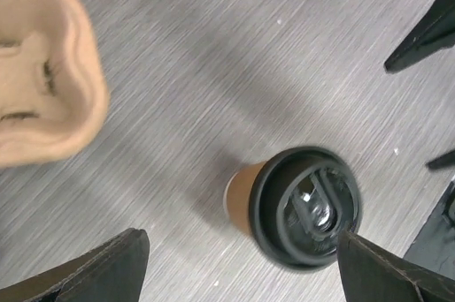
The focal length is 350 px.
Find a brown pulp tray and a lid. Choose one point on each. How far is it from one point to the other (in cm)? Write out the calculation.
Brown pulp tray: at (37, 94), depth ≈ 22.6 cm
Lid: at (306, 192), depth ≈ 22.3 cm
Difference across the image ≈ 18.7 cm
Depth difference = 22.6 − 22.3 = 0.3 cm
Distance = √(difference across the image² + depth difference²) = √(18.7² + 0.3²) = 18.7 cm
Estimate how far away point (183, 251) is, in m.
0.298
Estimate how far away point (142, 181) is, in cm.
28.0
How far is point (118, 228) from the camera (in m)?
0.274
